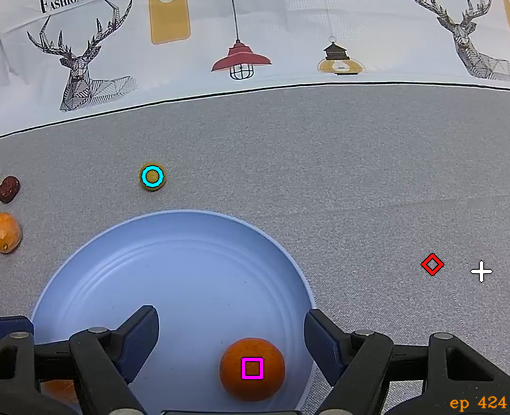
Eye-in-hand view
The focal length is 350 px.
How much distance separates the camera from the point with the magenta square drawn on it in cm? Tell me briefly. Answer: Approximately 18.6 centimetres.
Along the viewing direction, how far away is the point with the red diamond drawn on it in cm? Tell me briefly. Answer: It's roughly 25.4 centimetres from the lens.
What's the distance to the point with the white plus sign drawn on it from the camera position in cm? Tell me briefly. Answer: 24.4 centimetres from the camera.
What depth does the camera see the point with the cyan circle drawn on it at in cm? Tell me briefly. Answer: Around 33.1 centimetres.
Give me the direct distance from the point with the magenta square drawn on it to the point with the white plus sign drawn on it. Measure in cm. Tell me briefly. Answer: I get 19.9 centimetres.
